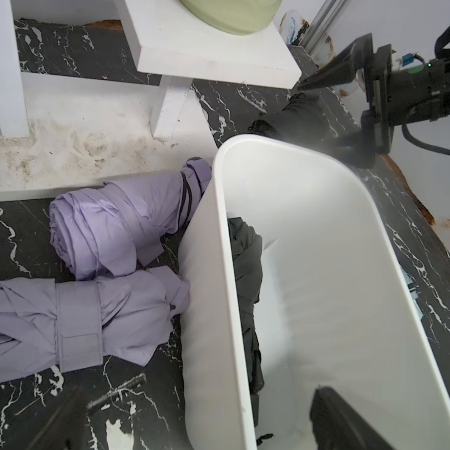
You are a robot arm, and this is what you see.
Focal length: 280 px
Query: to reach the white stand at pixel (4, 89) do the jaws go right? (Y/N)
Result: N
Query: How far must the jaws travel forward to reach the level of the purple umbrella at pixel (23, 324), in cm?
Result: ~8 centimeters
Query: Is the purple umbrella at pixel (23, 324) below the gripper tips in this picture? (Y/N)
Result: N
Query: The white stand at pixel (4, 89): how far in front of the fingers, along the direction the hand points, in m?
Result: ~0.21 meters
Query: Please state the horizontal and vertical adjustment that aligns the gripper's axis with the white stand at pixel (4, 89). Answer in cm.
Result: left: 17 centimeters, up: 9 centimeters
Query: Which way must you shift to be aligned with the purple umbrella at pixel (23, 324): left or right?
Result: left
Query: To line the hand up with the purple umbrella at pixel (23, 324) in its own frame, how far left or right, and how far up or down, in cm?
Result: left: 12 centimeters, down: 4 centimeters
